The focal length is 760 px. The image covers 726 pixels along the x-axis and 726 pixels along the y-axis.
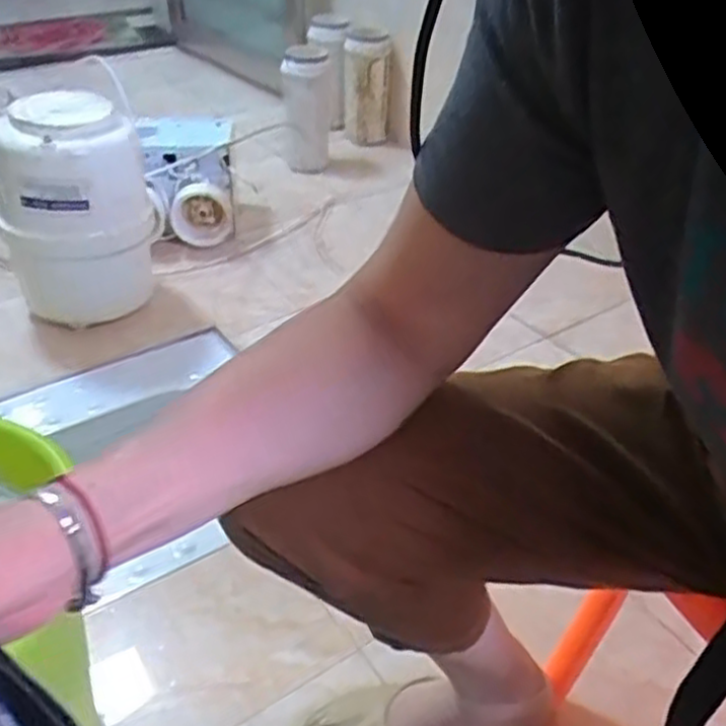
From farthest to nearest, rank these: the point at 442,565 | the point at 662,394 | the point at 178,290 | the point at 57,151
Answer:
the point at 178,290 > the point at 57,151 > the point at 662,394 > the point at 442,565

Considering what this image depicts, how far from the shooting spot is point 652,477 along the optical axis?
486mm

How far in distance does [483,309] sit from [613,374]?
17.7cm

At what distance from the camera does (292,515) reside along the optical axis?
426 mm

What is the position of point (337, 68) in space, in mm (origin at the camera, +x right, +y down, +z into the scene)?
(-61, -695, 1800)

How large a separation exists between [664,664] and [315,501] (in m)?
0.581

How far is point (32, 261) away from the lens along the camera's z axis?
109.6cm

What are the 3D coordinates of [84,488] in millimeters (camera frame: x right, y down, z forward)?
(-112, 50, 307)

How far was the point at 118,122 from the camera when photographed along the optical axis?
3.758 ft

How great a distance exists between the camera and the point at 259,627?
2.718ft

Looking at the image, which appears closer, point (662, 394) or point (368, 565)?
point (368, 565)

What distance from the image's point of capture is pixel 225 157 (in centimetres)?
147.1

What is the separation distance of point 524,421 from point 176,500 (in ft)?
0.746

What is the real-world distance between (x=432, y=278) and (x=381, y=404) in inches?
2.87

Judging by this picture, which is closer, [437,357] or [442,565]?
[437,357]

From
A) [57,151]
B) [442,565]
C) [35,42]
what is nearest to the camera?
[442,565]

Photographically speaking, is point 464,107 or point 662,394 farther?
point 662,394

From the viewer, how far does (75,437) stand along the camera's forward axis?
110.4 centimetres

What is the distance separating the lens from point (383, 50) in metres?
1.794

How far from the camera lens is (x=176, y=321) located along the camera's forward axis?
1424 millimetres

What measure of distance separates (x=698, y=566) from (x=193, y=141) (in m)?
1.238

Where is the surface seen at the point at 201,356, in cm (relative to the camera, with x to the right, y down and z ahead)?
(-26.7, -1.1, 126.1)

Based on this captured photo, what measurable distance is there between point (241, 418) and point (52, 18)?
8.698 ft
